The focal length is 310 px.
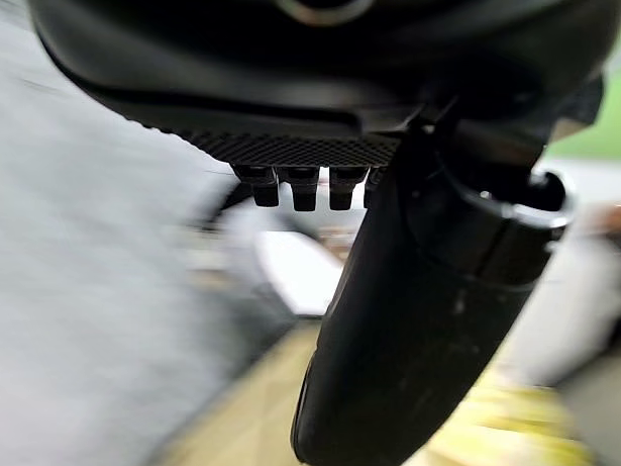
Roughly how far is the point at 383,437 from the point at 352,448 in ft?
0.034

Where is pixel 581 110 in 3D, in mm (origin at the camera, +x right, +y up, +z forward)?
(45, 20, 49)

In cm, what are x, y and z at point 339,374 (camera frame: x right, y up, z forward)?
(0.7, -3.3, 7.0)

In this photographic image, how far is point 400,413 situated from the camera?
68 millimetres

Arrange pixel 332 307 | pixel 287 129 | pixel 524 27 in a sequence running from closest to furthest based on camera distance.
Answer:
1. pixel 524 27
2. pixel 287 129
3. pixel 332 307

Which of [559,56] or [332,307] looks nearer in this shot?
[559,56]

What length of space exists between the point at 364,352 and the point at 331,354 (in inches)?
0.42

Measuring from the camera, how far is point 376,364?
2.51 inches

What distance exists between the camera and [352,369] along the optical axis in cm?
6.7

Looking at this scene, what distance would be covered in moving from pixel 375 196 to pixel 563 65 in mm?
37

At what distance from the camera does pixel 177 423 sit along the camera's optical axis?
2.875 ft

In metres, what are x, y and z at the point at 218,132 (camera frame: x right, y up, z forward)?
(-0.019, 0.020, 0.064)

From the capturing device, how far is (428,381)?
62 mm

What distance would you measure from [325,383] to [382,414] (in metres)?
0.015

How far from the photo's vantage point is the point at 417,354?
6.0 cm

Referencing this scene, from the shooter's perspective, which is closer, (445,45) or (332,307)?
(445,45)

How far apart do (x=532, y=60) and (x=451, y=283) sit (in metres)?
0.035

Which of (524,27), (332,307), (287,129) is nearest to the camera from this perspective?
(524,27)

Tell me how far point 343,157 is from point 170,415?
41.45 inches

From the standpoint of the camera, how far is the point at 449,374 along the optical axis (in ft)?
0.196

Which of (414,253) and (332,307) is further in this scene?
(332,307)

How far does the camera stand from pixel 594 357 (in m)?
0.728

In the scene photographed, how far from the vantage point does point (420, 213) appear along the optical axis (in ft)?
0.169
